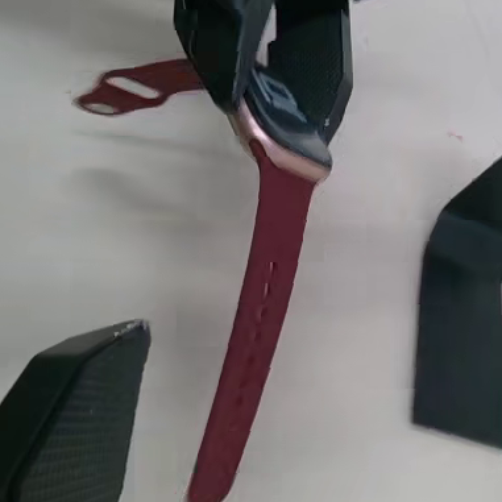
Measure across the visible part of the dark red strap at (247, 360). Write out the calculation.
Physical size: about 9.4 cm
Edges: (221, 501), (282, 171)
Size in the image = sqrt((282 - 221)^2 + (501 - 171)^2) = 336 px
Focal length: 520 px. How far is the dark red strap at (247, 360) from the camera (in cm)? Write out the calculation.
Distance = focal length * physical size / size in the image = 520 * 9.4 / 336 = 14.5 cm
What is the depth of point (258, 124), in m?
0.13
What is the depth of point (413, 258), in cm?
27.4
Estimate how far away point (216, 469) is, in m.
0.14
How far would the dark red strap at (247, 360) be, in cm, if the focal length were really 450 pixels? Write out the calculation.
Distance = focal length * physical size / size in the image = 450 * 9.4 / 336 = 12.6 cm
